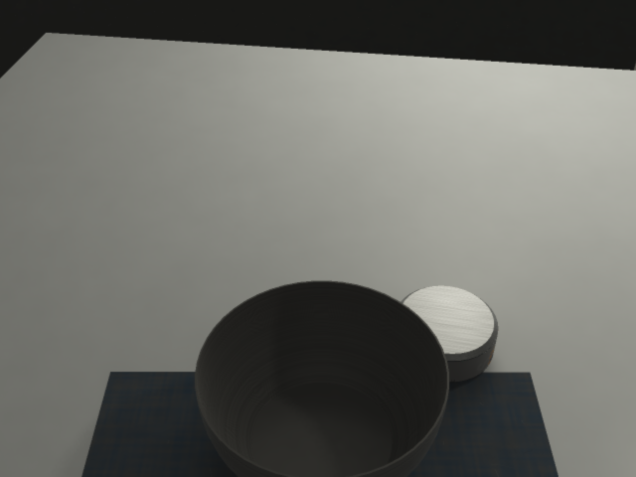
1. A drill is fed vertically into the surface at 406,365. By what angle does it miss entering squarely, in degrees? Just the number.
67
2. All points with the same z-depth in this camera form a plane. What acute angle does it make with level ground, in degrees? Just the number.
50
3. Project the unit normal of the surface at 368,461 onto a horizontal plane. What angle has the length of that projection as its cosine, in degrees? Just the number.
90
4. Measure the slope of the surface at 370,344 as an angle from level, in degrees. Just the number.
64
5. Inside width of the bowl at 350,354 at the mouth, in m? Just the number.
0.172
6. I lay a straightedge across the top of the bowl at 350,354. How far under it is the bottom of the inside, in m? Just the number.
0.082
